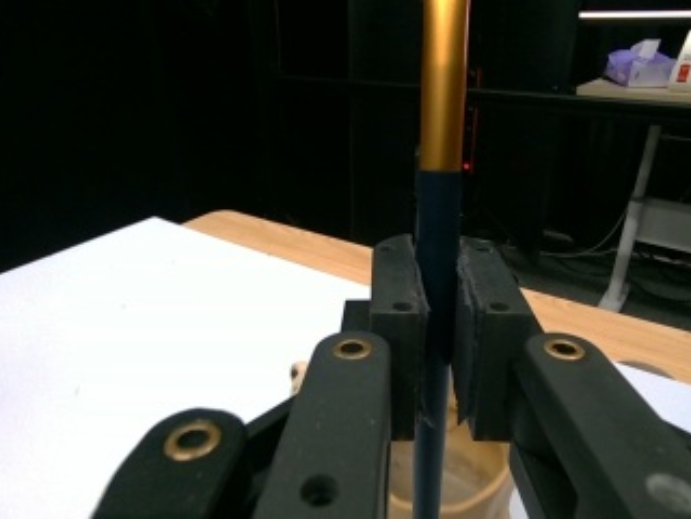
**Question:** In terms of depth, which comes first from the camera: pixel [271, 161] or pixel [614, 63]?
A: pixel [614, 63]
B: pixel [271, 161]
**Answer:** A

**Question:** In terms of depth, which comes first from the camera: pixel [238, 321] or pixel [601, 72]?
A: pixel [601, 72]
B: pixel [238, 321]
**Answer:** B

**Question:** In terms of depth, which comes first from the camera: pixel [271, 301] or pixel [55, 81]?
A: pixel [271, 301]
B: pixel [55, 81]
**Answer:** A

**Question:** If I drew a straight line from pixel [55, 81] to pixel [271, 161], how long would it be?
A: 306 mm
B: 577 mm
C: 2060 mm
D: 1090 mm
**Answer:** B

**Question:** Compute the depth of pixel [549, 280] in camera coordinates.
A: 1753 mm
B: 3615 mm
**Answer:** A

